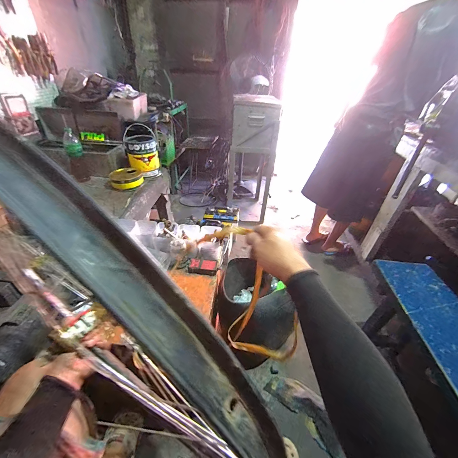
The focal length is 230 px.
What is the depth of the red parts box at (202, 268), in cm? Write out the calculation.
Edges: (188, 265), (218, 269)
True size: about 11.1 cm
Size in pixels = sqrt((218 - 188)^2 + (269 - 265)^2) = 30 px
Depth = focal length * true size / size in pixels = 230 * 11.1 / 30 = 85.1 cm
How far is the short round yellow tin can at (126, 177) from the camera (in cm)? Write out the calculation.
Edges: (108, 181), (144, 178)
True size: about 19.3 cm
Size in pixels = sqrt((144 - 108)^2 + (181 - 178)^2) = 36 px
Depth = focal length * true size / size in pixels = 230 * 19.3 / 36 = 123.3 cm
